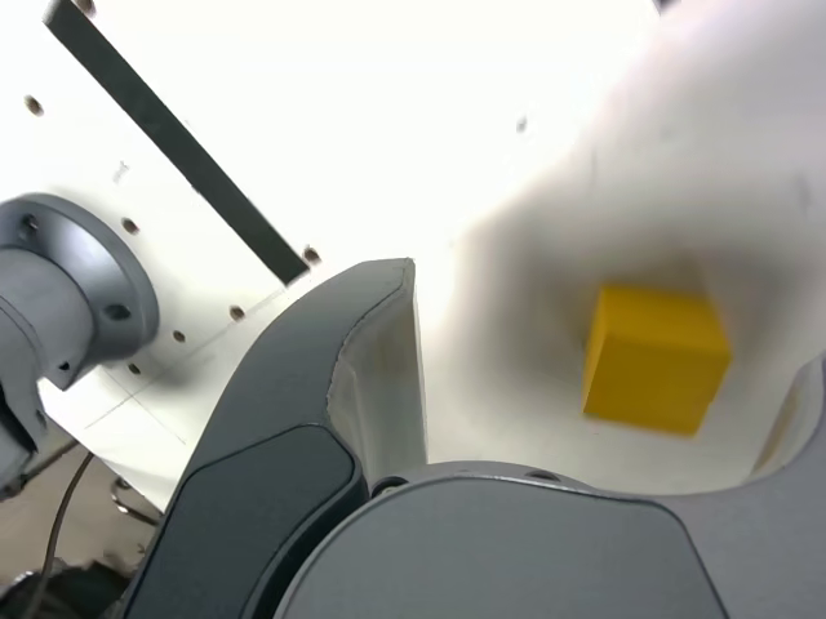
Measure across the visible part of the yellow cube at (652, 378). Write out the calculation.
Physical size ~ 5.5 cm
Edge pixels: (642, 428), (671, 292)
Apparent size = sqrt((671 - 642)**2 + (428 - 292)**2) = 139 px
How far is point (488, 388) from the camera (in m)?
0.25
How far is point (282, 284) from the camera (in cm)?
25.3
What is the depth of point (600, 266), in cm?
20.0
